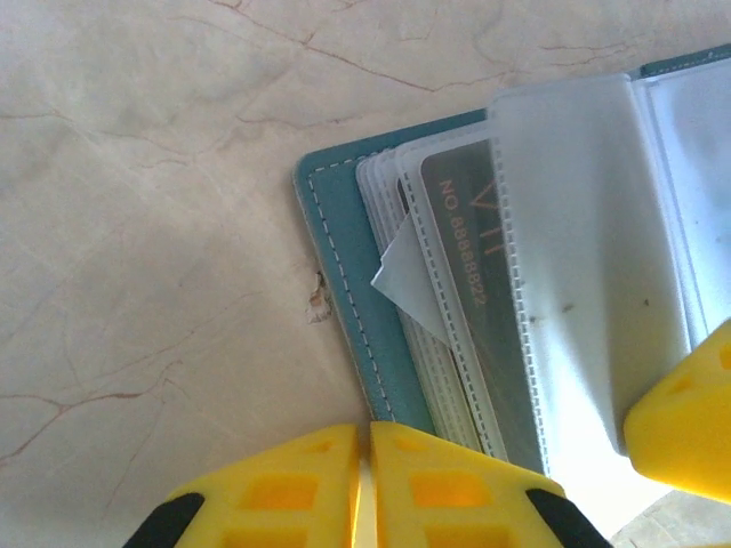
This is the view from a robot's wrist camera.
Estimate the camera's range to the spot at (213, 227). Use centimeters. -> approximately 8.5 centimetres
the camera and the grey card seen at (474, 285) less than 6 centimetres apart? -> no
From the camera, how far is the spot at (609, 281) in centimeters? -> approximately 9.3 centimetres
